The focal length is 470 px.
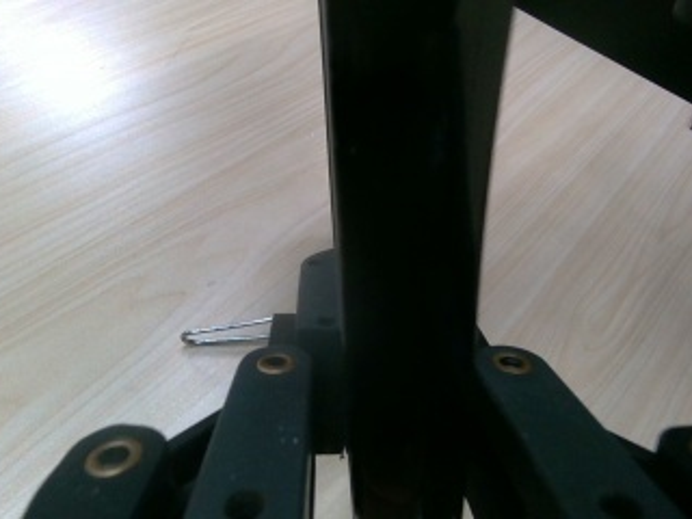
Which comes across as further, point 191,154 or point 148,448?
point 191,154

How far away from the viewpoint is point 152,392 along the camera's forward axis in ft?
0.666

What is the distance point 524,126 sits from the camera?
35.9 cm

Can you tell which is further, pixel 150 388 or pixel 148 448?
pixel 150 388

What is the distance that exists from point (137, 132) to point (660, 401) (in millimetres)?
331

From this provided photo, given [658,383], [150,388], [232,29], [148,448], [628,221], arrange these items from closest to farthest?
[148,448] < [150,388] < [658,383] < [628,221] < [232,29]

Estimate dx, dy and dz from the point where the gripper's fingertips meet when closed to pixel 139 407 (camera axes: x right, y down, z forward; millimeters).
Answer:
(-93, 57, 84)

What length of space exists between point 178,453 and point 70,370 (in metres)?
0.168

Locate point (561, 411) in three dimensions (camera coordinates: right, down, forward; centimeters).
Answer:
(2.9, 2.1, 6.4)

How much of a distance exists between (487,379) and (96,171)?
0.863 feet

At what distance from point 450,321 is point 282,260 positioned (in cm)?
19.7

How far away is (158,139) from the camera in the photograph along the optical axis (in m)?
0.287

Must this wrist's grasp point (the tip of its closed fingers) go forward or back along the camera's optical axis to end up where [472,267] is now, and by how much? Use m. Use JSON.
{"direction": "back", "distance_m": 0.052}

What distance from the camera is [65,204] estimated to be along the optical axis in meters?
0.248

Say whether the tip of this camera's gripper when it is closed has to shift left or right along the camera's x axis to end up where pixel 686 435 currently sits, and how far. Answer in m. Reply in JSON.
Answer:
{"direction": "right", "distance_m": 0.041}

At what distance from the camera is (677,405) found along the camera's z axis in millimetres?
247

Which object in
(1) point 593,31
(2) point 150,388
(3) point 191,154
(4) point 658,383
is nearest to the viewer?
(2) point 150,388

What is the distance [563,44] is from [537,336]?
318 millimetres

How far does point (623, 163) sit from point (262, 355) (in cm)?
36.3

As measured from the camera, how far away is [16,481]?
0.573 ft

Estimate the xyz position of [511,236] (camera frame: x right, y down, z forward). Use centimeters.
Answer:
(10.1, -1.4, 29.3)

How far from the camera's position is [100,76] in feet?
1.017

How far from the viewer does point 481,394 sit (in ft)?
0.234

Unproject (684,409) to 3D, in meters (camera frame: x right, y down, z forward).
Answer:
(0.172, 0.077, 0.246)

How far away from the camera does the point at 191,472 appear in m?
0.068

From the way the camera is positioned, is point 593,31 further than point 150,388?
Yes

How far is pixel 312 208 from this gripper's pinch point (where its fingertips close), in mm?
171
